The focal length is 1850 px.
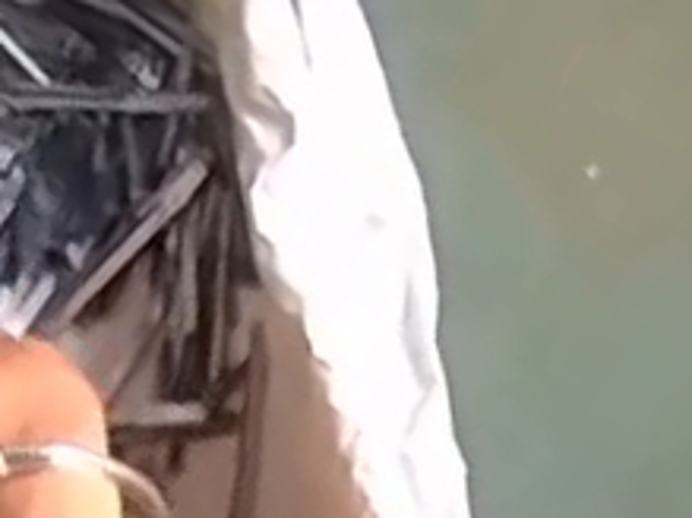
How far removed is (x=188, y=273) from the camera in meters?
0.55

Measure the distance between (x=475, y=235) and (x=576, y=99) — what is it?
0.05m

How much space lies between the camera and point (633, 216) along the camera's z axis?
0.53 meters

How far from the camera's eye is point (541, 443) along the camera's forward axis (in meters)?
0.51

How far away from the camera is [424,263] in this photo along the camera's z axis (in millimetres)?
540

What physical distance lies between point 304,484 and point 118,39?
0.535ft

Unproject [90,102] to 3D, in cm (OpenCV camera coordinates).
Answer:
(-7.3, -4.5, 55.7)

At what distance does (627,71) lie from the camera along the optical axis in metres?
0.56

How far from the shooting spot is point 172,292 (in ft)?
1.82

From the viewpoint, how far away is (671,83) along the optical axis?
550 millimetres

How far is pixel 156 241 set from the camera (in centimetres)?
55.6

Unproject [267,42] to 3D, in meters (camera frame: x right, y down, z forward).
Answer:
(-0.021, -0.060, 0.530)

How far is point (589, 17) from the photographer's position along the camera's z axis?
567mm

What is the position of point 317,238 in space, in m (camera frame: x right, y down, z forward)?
(-0.007, -0.005, 0.507)

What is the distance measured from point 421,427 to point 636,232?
0.281ft
